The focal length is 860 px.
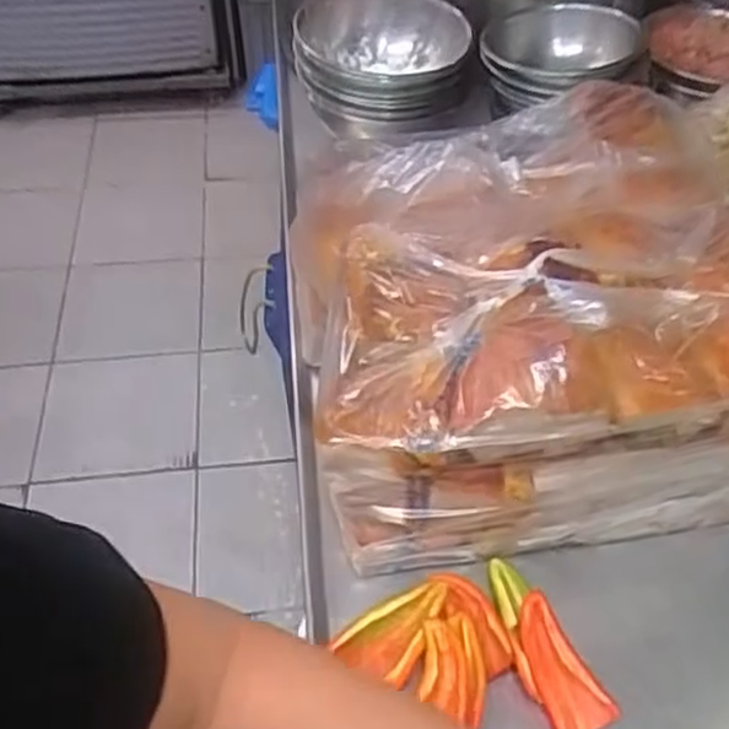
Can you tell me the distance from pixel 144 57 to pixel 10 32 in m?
0.36

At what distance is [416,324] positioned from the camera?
525 millimetres

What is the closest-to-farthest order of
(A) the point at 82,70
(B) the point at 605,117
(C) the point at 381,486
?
(C) the point at 381,486 → (B) the point at 605,117 → (A) the point at 82,70

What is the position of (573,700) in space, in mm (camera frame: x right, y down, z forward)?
(126, 202, 520)

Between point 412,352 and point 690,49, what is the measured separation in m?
0.56

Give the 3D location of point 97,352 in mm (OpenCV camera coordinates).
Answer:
(-559, -26, 1849)

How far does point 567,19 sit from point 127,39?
6.523 ft

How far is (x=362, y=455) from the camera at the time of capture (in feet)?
1.63

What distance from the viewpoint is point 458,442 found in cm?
47.7

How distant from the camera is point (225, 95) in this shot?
8.314ft

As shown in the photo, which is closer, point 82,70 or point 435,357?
point 435,357

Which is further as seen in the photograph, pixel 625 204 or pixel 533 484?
pixel 625 204

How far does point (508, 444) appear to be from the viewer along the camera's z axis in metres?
0.48

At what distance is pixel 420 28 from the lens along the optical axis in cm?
87.4

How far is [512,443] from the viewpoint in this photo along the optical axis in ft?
1.58

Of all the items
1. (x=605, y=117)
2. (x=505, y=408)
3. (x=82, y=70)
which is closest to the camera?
(x=505, y=408)

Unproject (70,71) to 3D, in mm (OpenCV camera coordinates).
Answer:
(-842, -842, 2497)

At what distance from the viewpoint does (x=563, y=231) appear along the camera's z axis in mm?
538

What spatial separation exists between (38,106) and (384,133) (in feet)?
6.60

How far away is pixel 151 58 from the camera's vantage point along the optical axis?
253.9 cm

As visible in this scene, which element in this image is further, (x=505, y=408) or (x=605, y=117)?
(x=605, y=117)

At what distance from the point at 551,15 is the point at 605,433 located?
555 mm

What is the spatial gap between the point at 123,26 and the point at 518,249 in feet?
7.62
